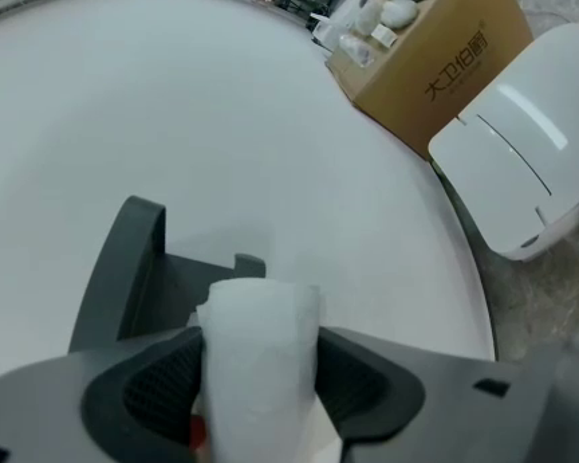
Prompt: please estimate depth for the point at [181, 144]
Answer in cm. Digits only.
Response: 22.2

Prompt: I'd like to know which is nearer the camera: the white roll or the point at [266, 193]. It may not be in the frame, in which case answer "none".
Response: white roll

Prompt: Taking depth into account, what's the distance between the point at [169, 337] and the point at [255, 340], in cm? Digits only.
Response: 3.4

